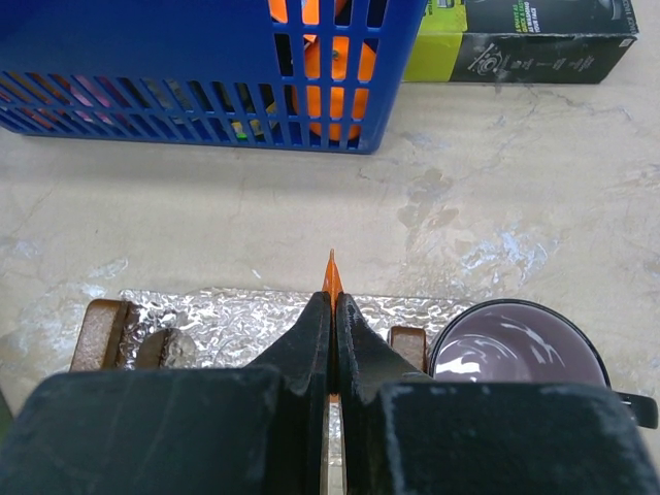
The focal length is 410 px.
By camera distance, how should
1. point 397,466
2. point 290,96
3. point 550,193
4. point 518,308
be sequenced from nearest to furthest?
point 397,466 → point 518,308 → point 290,96 → point 550,193

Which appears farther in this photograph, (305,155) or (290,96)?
(305,155)

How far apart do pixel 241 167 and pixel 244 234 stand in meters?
0.062

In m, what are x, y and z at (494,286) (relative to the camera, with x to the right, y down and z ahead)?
(0.119, 0.025, 0.308)

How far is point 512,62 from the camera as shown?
1.110 feet

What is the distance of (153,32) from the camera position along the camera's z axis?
21.8 centimetres

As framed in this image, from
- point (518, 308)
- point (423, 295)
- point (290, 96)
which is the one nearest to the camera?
point (518, 308)

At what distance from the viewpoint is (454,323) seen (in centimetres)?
20.9

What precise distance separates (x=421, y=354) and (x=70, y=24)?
25.9cm

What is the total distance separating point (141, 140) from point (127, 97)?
7.2 cm

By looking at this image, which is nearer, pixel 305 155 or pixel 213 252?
pixel 213 252

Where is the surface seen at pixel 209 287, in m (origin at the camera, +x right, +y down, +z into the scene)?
(-0.099, 0.026, 0.314)

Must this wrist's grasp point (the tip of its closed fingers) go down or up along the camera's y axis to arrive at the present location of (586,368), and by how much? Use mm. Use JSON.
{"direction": "down", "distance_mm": 41}

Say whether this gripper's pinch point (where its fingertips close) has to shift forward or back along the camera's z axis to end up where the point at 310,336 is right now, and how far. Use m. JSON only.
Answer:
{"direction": "back", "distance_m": 0.050}

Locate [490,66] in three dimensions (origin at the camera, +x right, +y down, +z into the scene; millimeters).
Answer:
(130, -160, 344)

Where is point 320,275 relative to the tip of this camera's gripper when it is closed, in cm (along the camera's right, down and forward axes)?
(-1.2, -0.1, 16.4)

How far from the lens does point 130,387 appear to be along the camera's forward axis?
0.109 ft

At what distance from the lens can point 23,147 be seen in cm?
35.8

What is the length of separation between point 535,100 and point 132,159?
1.180 ft

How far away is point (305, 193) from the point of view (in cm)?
33.6

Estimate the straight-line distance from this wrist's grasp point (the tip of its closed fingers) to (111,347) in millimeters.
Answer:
147

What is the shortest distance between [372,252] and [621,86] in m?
0.276

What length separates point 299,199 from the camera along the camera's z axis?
1.098ft

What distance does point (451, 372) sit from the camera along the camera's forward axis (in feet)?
0.869

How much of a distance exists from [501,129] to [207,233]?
0.265m

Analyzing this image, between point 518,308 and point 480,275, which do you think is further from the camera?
point 480,275

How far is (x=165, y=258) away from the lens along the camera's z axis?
0.322m
